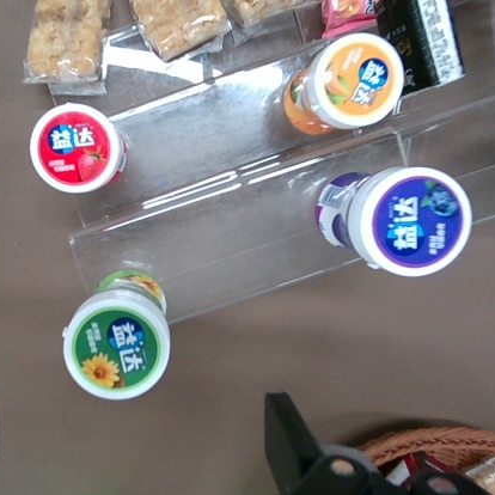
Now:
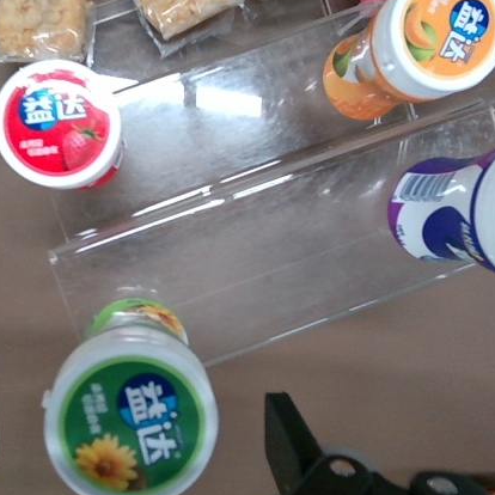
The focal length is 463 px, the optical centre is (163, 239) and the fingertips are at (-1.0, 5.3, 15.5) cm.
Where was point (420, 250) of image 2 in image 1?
[334, 241]
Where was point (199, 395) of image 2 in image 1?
[157, 332]
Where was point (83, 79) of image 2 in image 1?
[92, 116]
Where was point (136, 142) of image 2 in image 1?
[137, 150]
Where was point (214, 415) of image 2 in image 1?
[167, 345]
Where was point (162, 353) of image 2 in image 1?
[135, 306]
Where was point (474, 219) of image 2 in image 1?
[347, 224]
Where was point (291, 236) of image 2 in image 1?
[244, 228]
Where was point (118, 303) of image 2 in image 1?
[117, 273]
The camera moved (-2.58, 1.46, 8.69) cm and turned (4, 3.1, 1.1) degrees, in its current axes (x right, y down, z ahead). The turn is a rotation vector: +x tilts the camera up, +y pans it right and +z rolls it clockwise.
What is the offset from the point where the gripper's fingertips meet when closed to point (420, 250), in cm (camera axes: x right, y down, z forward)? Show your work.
In image 1: (334, 241)
Lens distortion: small
Corrected for the turn = (334, 241) rotated by (-4, -3.1, -1.1) degrees = (307, 270)
Shift in x = 307 − 420 = -113 px
Pixels from centre = 307 − 163 = 144 px
Depth = (focal length × move right − pixels from centre × move ahead) ÷ shift = (463 × (-2.58) − 144 × 8.69) ÷ (-113) = (-1194.54 − 1251.36) ÷ (-113) = -2445.9 ÷ (-113) = 21.6 cm
Right of the camera = (x − centre x) × depth ÷ focal length = (420 − 163) × 21.6 ÷ 463 = 12.0 cm
Down from the camera = (y − centre y) × depth ÷ focal length = (250 − 239) × 21.6 ÷ 463 = 0.5 cm
Offset = (right, down, depth) − fingertips = (12.0, 0.5, 21.6) − (-1.0, 5.3, 15.5) = (13.0, -4.8, 6.1) cm
If I closed now, would that point be between the fingertips? no
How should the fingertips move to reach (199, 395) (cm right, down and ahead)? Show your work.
In image 1: (157, 332)
Lens distortion: small
Corrected for the turn = (157, 332) rotated by (-4, -3.1, -1.1) degrees = (134, 367)
Shift in x = 134 − 199 = -65 px
Pixels from centre = 134 − 163 = -29 px
Depth = (focal length × move right − pixels from centre × move ahead) ÷ shift = (463 × (-2.58) − (-29) × 8.69) ÷ (-65) = (-1194.54 − (-252.01)) ÷ (-65) = -942.53 ÷ (-65) = 14.5 cm
Right of the camera = (x − centre x) × depth ÷ focal length = (199 − 163) × 14.5 ÷ 463 = 1.1 cm
Down from the camera = (y − centre y) × depth ÷ focal length = (395 − 239) × 14.5 ÷ 463 = 4.9 cm
Offset = (right, down, depth) − fingertips = (1.1, 4.9, 14.5) − (-1.0, 5.3, 15.5) = (2.1, -0.4, -1.0) cm
If I closed now, would that point be between the fingertips? maybe
